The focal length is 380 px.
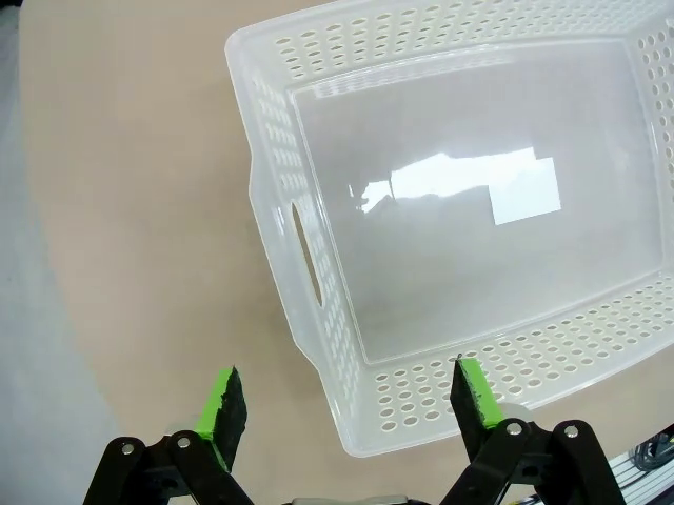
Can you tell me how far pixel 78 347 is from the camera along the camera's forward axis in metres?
0.258

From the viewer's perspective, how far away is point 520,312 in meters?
0.237

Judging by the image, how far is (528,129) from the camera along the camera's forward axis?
21.1cm

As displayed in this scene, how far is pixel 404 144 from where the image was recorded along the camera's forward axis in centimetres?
21.8

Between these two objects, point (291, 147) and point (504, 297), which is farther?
point (504, 297)

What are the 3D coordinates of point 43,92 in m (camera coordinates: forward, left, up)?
(0.215, 0.229, 0.130)

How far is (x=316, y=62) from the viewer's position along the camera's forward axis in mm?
182

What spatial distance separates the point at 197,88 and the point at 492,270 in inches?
8.71

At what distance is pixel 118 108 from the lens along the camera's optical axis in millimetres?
218

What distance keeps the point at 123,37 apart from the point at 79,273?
176 mm

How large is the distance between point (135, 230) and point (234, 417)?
0.535 ft

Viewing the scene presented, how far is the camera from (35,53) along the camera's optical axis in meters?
0.207

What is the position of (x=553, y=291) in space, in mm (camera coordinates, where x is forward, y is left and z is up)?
(233, -150, -23)

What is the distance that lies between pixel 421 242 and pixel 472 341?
0.255 ft

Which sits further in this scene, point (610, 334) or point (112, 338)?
point (112, 338)

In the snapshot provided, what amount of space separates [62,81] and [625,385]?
517mm

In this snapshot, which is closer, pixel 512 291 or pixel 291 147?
pixel 291 147

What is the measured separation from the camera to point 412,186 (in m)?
0.223

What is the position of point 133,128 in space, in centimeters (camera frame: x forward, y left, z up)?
(22.1, 13.6, 8.7)

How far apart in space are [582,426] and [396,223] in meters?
0.163

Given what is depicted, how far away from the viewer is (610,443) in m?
0.261
